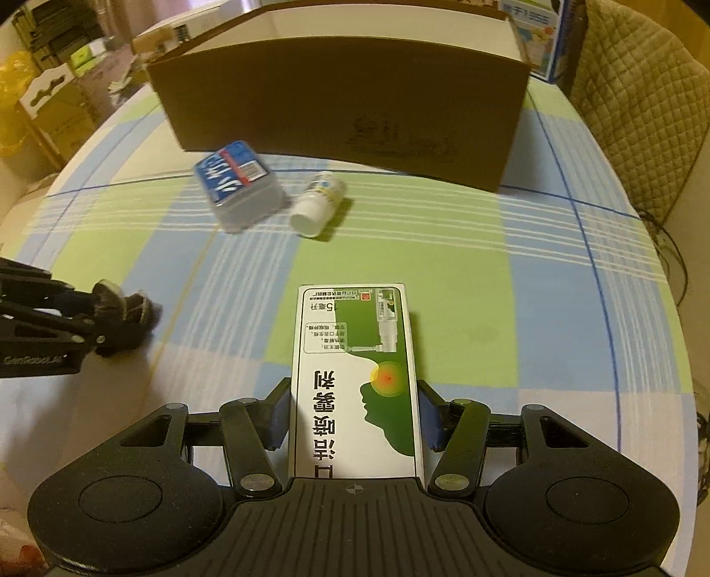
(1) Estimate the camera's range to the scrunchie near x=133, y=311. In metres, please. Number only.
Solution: 0.19
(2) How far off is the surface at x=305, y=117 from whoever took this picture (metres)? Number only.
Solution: 0.24
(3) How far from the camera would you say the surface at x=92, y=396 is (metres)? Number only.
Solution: 0.18
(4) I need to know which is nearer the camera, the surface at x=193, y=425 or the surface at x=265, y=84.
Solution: surface at x=193, y=425
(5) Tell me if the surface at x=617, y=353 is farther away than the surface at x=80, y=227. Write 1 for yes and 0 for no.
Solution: 0
